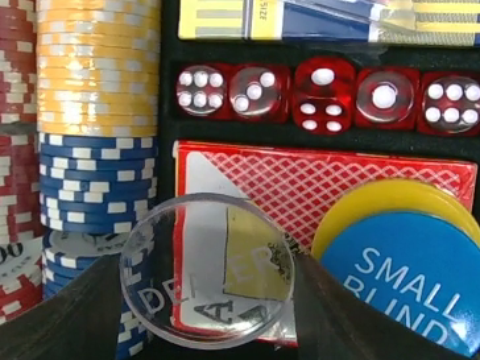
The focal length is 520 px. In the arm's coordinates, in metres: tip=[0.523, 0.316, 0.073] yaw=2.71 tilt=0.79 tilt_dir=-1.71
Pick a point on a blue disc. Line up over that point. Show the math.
Blue disc: at (413, 281)
Where the gripper would land: (217, 260)
Gap right in the image ≈ 0.056 m
Gap up in the image ≈ -0.003 m
Image right, in the arm's axes = (cos(yaw), sin(yaw)) = (cos(2.71), sin(2.71)) = (-0.908, 0.418)
Image up, in the arm's axes = (-sin(yaw), cos(yaw)) = (-0.418, -0.908)
Move = gap right × image right + gap up × image up = 0.056 × (-0.908, 0.418) + (-0.003) × (-0.418, -0.908) = (-0.050, 0.026) m
Target = tip + move = (0.523, 0.316) + (-0.050, 0.026) = (0.473, 0.342) m
Length of the move = √((-0.050)² + 0.026²) = 0.056 m
Lined up before the move (within 0.02 m)? 0.056 ≥ 0.02, so no
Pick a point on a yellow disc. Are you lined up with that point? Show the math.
Yellow disc: at (383, 195)
Where the gripper would land: (217, 260)
Gap right in the image ≈ 0.048 m
Gap up in the image ≈ 0.020 m
Image right, in the arm's axes = (cos(yaw), sin(yaw)) = (cos(2.71), sin(2.71)) = (-0.908, 0.418)
Image up, in the arm's axes = (-sin(yaw), cos(yaw)) = (-0.418, -0.908)
Move = gap right × image right + gap up × image up = 0.048 × (-0.908, 0.418) + 0.020 × (-0.418, -0.908) = (-0.052, 0.002) m
Target = tip + move = (0.523, 0.316) + (-0.052, 0.002) = (0.471, 0.318) m
Length of the move = √((-0.052)² + 0.002²) = 0.052 m
Lined up (within 0.02 m)? 0.052 ≥ 0.02, so no
